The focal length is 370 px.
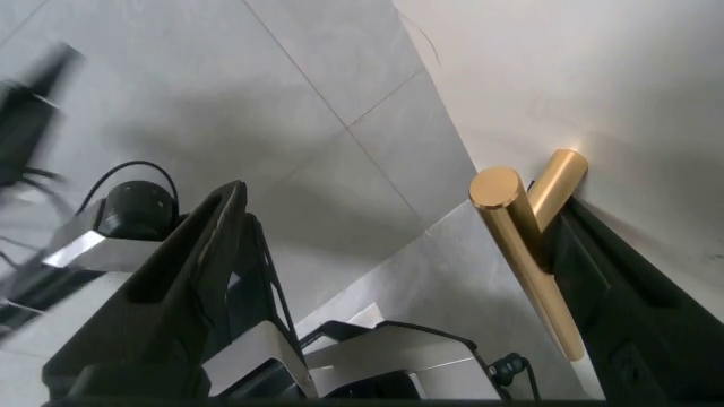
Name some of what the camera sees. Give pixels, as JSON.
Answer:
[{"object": "handle", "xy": [532, 249]}]

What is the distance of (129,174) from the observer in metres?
0.607
